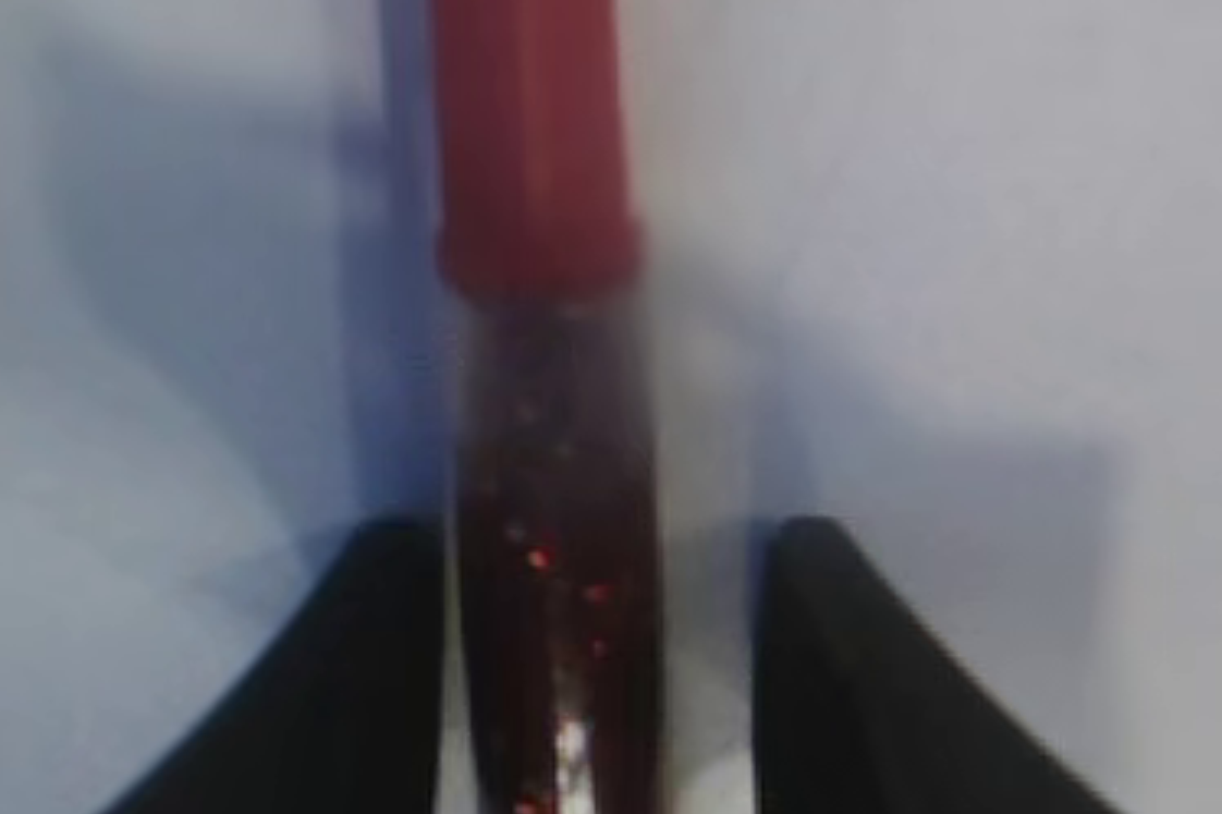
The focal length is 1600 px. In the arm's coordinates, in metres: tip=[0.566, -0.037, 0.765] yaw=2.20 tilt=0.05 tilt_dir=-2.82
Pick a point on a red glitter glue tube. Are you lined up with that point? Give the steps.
Red glitter glue tube: at (557, 550)
Going straight down, the gripper lands at: (599, 633)
Gap right in the image ~ -0.003 m
Gap up in the image ~ 0.012 m
Image right, in the arm's axes = (cos(yaw), sin(yaw)) = (cos(2.20), sin(2.20)) = (-0.589, 0.808)
Image up, in the arm's axes = (-sin(yaw), cos(yaw)) = (-0.808, -0.589)
Move = gap right * image right + gap up * image up = -0.003 * (-0.589, 0.808) + 0.012 * (-0.808, -0.589) = (-0.008, -0.009) m
Goal = tip + move = (0.566, -0.037) + (-0.008, -0.009) = (0.558, -0.046) m
Distance to move = sqrt((-0.008)**2 + (-0.009)**2) = 0.012 m
Lined up (within 0.02 m)? 0.012 < 0.02, so yes
